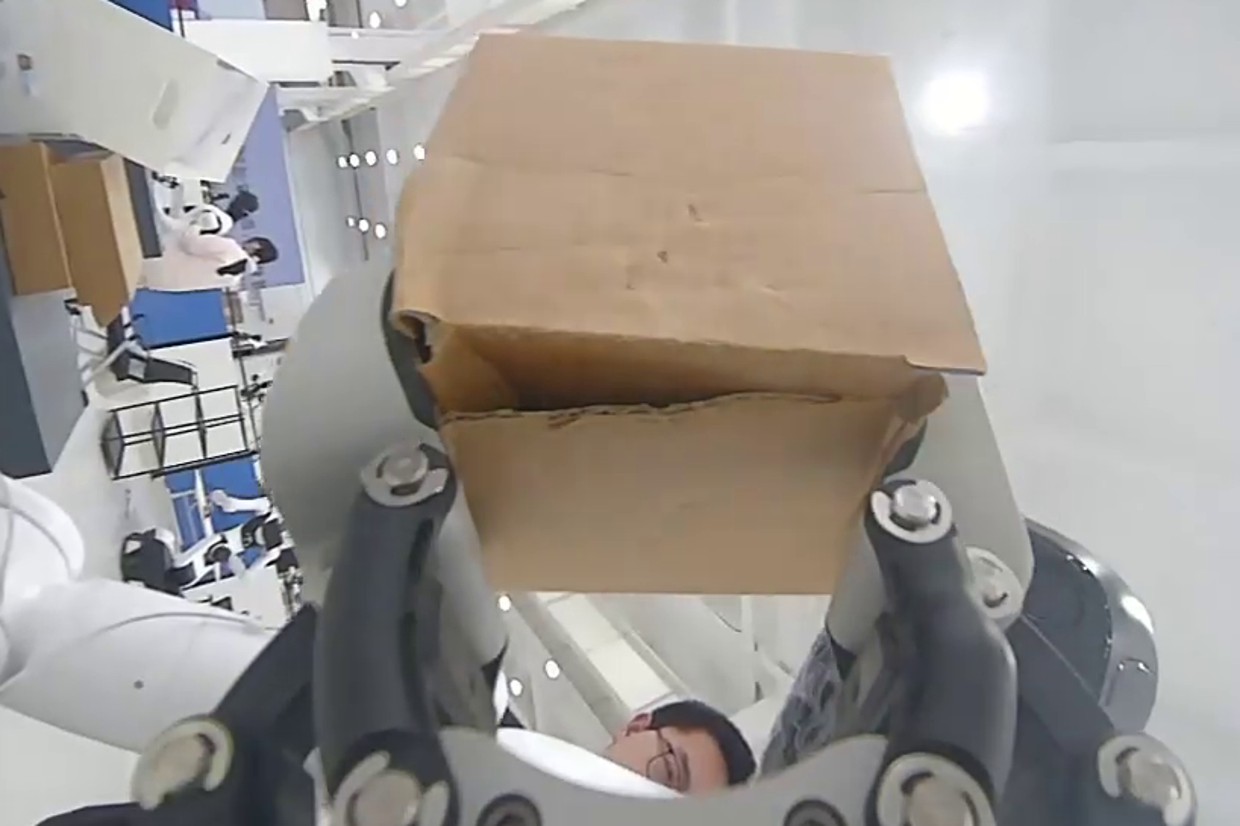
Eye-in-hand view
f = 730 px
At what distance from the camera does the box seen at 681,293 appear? Around 0.101 meters.
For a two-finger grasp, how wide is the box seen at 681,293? Around 0.079 meters.
